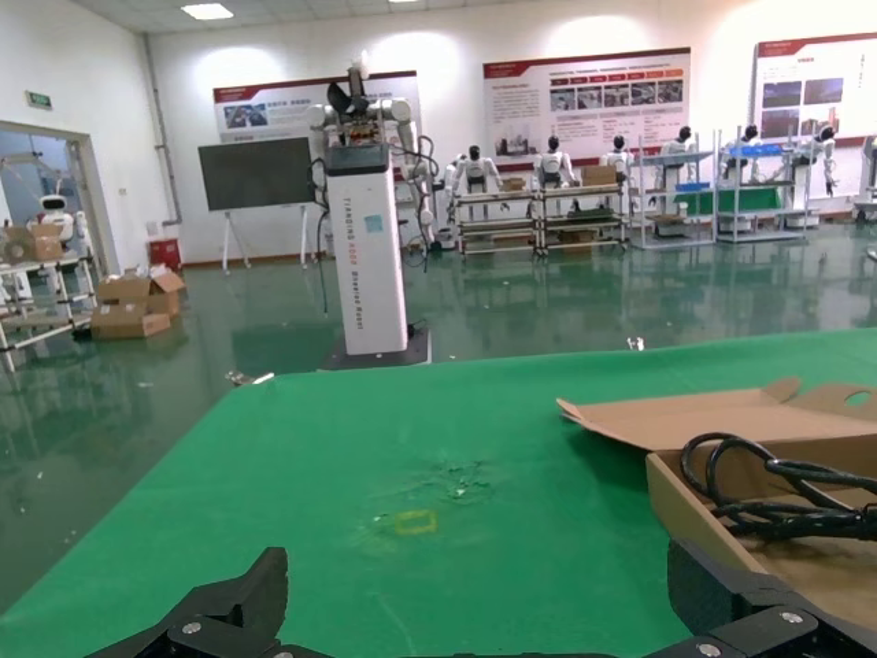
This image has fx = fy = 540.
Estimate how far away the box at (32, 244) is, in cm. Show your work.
True size ≈ 27.4 cm
Edge pixels: (31, 226), (34, 260)
Size in the image = √((34 - 31)² + (260 - 226)²) = 34 px
Depth = focal length · true size / size in the image = 540 · 27.4 / 34 = 435.2 cm
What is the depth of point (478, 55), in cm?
627.2
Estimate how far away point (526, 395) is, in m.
0.753
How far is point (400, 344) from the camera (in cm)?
298.0
